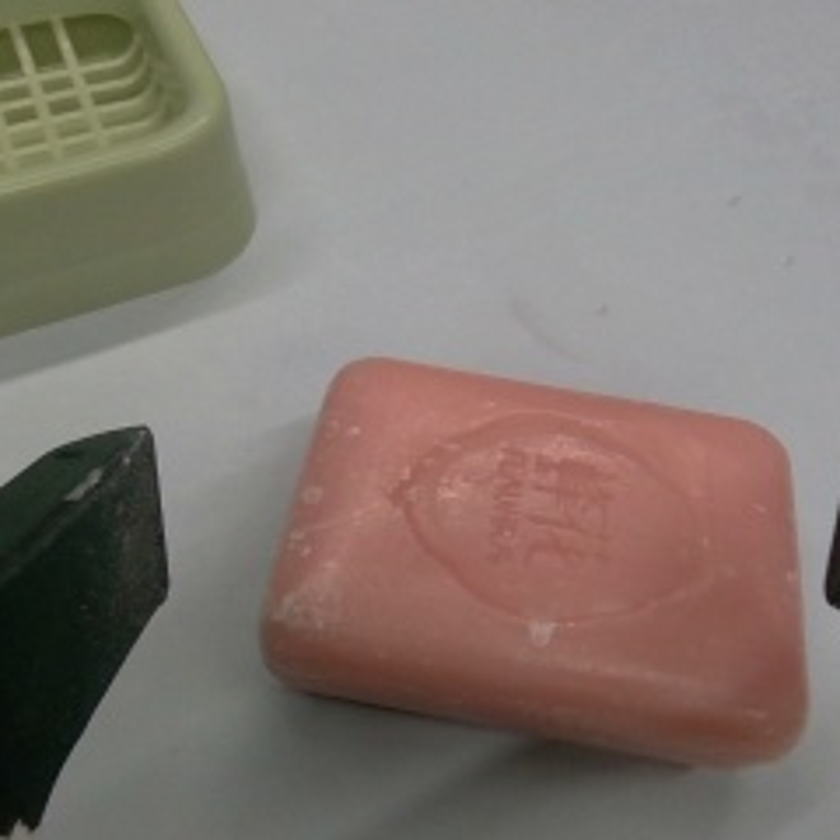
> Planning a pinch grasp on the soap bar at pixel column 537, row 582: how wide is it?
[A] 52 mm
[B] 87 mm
A
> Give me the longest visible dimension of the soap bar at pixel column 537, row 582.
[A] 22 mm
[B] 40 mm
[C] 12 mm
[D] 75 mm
D
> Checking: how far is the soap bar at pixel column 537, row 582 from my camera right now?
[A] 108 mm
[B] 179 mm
A
